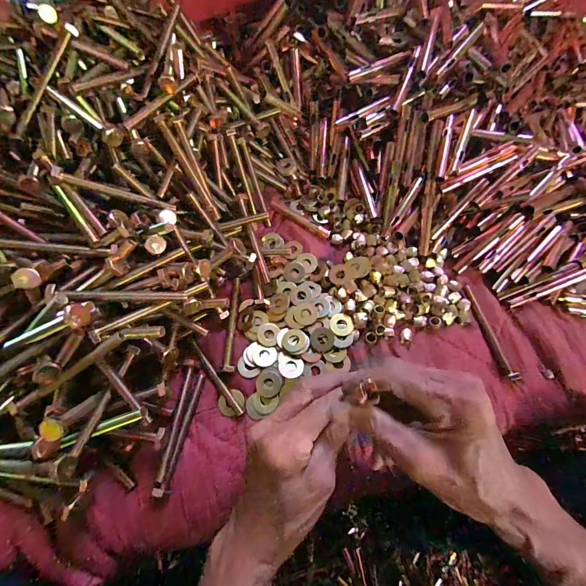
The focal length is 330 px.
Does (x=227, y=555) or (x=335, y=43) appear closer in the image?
(x=227, y=555)

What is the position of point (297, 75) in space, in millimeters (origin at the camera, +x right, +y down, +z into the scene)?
(6, -264, 404)

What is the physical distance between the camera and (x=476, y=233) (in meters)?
0.376

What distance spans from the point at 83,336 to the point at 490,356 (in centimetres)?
37.3

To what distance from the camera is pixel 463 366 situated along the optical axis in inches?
13.16

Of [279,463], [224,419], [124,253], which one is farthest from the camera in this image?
[224,419]

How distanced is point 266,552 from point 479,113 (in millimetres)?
494

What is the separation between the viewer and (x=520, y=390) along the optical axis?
13.15 inches

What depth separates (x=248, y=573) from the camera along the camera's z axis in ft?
0.750

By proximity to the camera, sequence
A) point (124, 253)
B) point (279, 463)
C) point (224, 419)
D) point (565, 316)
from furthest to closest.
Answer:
1. point (565, 316)
2. point (224, 419)
3. point (124, 253)
4. point (279, 463)

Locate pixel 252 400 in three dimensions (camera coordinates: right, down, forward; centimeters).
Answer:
(-3.9, 10.3, 32.1)

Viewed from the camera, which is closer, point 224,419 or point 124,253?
point 124,253

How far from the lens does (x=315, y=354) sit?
1.105 feet

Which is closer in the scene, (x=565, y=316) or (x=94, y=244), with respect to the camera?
(x=94, y=244)

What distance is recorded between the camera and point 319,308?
35.2cm

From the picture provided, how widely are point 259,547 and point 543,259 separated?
383 millimetres

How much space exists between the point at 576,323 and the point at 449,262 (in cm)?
14.6

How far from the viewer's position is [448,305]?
357mm

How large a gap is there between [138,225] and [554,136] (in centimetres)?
51.4

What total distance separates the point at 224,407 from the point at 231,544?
0.111 metres

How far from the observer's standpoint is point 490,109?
0.398 m

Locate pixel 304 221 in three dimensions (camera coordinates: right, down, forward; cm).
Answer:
(1.4, -8.6, 40.1)

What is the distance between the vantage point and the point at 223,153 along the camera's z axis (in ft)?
1.235
